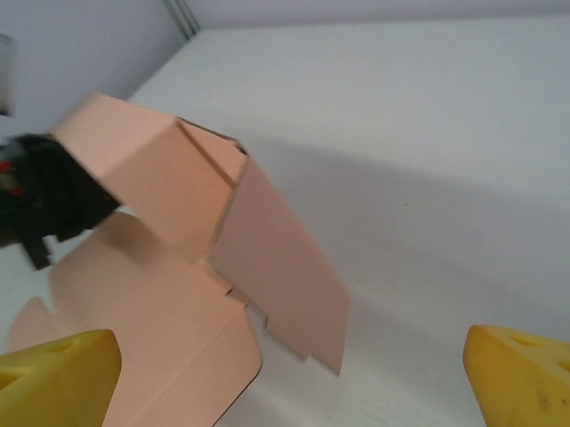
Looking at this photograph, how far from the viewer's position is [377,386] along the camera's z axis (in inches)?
9.59

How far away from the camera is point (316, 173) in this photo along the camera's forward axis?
1.266 feet

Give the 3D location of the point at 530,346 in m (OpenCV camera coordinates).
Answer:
(0.055, 0.030, 0.077)

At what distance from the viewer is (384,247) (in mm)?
306

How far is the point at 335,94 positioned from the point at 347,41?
0.431ft

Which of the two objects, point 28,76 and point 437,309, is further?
point 28,76

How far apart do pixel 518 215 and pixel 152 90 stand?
0.621 metres

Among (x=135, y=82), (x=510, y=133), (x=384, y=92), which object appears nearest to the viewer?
(x=510, y=133)

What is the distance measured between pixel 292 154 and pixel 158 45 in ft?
1.722

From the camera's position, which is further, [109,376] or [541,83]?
[541,83]

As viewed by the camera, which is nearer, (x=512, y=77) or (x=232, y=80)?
(x=512, y=77)

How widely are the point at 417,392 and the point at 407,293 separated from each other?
0.072 meters

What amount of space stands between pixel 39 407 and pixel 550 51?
20.15 inches

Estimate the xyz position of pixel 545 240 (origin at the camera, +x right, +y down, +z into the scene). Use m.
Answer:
(0.199, 0.021, 0.265)

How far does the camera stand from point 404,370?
0.801 feet

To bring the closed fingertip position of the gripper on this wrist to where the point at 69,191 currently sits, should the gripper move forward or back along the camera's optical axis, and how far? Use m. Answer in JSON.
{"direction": "forward", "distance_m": 0.109}

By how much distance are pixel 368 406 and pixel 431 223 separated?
157 millimetres

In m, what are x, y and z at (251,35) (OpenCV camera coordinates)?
(-0.067, -0.339, 0.658)

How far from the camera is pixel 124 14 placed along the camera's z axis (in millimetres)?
677

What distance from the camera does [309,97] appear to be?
47.5 cm

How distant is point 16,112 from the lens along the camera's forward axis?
592mm

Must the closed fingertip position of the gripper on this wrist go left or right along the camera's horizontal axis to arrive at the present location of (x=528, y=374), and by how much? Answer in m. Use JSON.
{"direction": "right", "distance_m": 0.049}

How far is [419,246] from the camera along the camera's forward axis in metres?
0.295

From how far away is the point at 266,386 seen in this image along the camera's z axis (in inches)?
10.52

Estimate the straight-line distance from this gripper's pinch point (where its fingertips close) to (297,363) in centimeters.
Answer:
19.5

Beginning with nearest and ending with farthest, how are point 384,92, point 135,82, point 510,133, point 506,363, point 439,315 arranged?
point 506,363 → point 439,315 → point 510,133 → point 384,92 → point 135,82

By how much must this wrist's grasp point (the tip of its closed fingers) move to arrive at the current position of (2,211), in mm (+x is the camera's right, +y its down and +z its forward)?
(-150, -36, 87)
